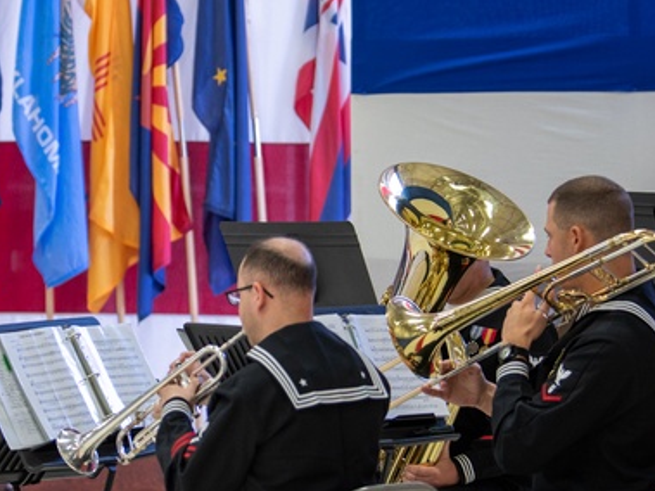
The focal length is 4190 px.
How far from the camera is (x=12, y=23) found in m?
23.1

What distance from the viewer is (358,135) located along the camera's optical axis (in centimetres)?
1886

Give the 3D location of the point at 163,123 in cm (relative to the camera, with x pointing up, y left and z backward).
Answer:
(64, 87, -2213)

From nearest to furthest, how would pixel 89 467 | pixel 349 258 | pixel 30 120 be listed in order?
1. pixel 89 467
2. pixel 349 258
3. pixel 30 120

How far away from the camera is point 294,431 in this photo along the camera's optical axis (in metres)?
10.0

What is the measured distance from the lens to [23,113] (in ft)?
72.7

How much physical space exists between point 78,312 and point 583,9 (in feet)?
19.2

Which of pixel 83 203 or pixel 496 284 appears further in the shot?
pixel 83 203

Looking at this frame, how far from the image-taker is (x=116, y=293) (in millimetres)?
23271

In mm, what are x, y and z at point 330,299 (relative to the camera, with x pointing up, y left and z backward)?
(-175, -11, -13469)

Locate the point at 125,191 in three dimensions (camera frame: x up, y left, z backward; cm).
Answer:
(29, 109, -2248)

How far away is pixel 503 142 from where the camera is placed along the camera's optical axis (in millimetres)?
18758

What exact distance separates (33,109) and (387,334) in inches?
413

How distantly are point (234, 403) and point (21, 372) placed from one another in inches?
43.1

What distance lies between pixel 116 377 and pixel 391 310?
92 cm

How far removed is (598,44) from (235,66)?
3952 mm

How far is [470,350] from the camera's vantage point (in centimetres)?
1211

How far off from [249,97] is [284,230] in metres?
8.87

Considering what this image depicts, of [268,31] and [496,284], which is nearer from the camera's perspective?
[496,284]

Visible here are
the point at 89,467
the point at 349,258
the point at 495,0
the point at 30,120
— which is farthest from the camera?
the point at 30,120

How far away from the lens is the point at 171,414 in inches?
402

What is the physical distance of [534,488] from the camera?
446 inches
